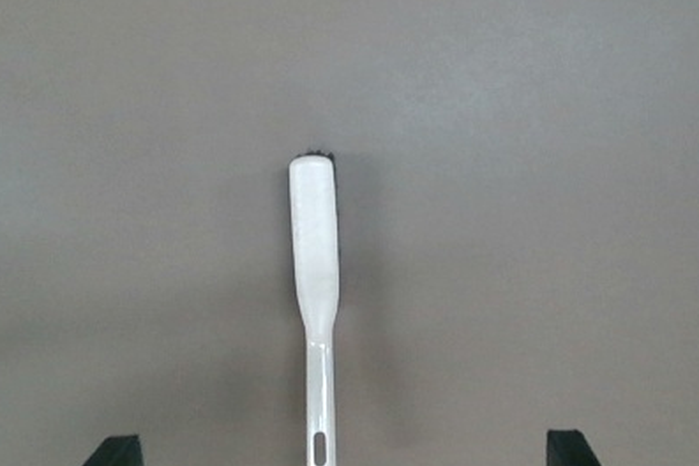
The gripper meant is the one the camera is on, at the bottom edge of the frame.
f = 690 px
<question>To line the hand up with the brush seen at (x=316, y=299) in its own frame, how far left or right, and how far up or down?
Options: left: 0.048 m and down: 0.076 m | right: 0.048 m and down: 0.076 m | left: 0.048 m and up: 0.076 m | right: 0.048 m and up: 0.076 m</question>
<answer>left: 0.048 m and down: 0.076 m</answer>
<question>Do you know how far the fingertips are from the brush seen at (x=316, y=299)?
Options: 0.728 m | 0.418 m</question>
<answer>0.418 m</answer>
